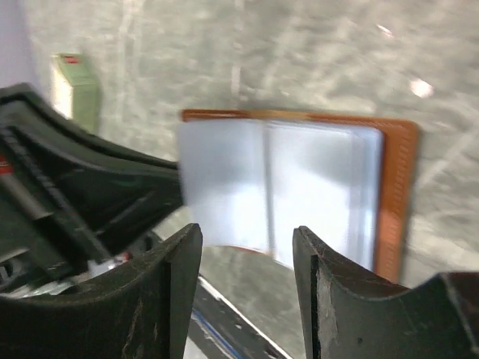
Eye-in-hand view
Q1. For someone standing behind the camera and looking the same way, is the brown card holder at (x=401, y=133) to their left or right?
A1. right

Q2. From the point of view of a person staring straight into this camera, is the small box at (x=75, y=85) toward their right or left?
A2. right

